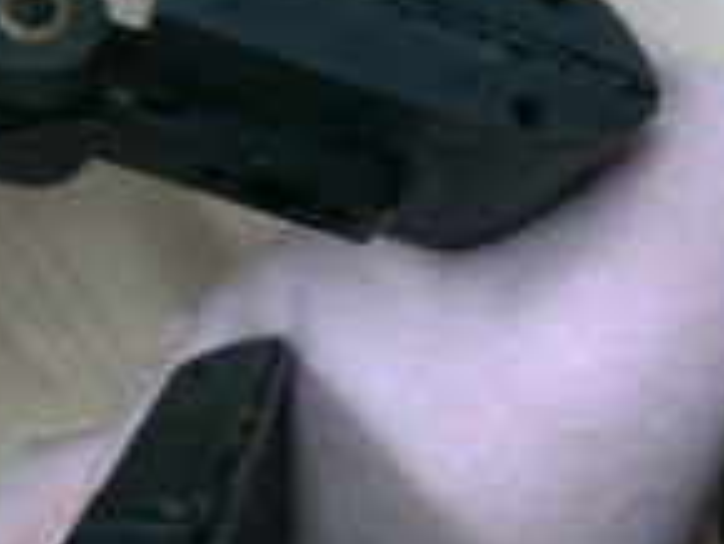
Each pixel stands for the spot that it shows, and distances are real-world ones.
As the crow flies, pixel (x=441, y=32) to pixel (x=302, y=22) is 0.4 inches.
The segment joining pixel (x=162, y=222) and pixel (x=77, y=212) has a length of 0.5 inches.
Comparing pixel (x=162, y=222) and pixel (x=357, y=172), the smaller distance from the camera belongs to pixel (x=357, y=172).
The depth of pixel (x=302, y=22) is 3.2 inches.
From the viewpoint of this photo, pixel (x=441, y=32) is 3.3 inches away.
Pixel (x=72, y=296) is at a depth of 5.4 inches.
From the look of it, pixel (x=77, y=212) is 5.6 inches from the camera.
